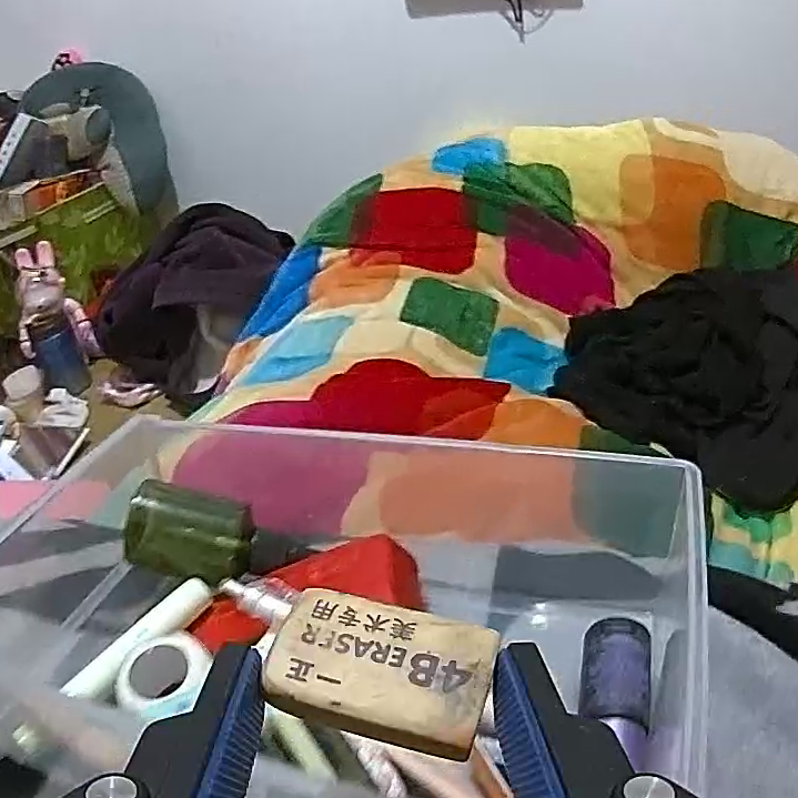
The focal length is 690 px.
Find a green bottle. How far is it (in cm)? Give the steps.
Position in the image: (187, 531)
Endpoints: (178, 580), (202, 492)
Size in pixels = √((202 − 178)² + (580 − 492)²) = 91 px
Real size ≈ 4.1 cm
Depth = focal length × real size ÷ size in pixels = 690 × 4.1 ÷ 91 = 31.1 cm
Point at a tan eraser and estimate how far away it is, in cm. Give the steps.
Position in the image: (381, 675)
Endpoints: (274, 641), (485, 698)
Size in pixels = √((485 − 274)² + (698 − 641)²) = 219 px
Real size ≈ 3.9 cm
Depth = focal length × real size ÷ size in pixels = 690 × 3.9 ÷ 219 = 12.3 cm
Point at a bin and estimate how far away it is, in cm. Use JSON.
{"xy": [692, 536], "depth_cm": 20.2}
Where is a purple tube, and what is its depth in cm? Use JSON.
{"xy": [614, 658], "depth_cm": 22.3}
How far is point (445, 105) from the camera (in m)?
1.50
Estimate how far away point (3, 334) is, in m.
1.76
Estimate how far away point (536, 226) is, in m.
0.77
